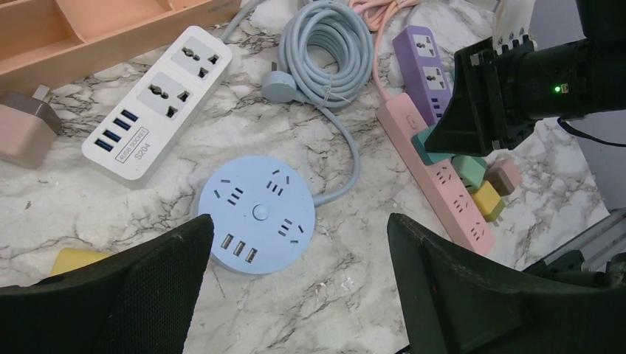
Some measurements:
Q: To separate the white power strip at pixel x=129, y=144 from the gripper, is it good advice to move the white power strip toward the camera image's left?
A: yes
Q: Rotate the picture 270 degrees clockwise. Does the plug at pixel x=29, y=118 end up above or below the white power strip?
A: below
